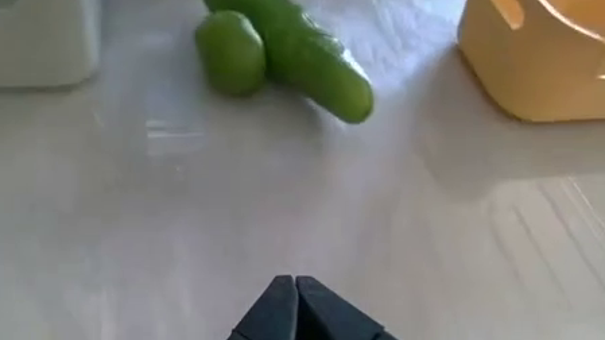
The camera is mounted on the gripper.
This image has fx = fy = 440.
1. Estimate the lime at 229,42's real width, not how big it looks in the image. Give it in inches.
About 1.6 inches.
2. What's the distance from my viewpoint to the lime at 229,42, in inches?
About 10.8 inches.
